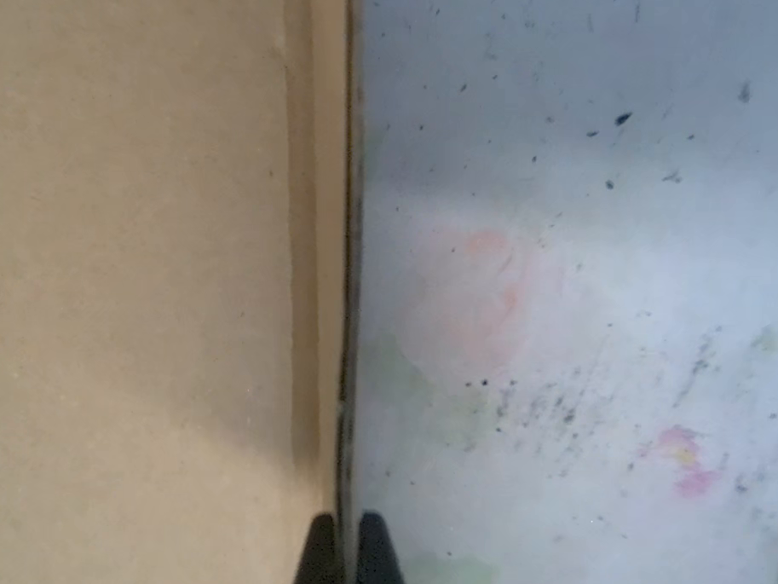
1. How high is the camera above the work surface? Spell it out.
seventeen centimetres
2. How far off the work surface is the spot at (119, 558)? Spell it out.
two centimetres
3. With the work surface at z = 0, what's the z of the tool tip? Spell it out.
eight centimetres
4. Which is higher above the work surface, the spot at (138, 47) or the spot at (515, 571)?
the spot at (138, 47)
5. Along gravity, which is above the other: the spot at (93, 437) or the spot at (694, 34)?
the spot at (93, 437)
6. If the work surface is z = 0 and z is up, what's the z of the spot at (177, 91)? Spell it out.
two centimetres
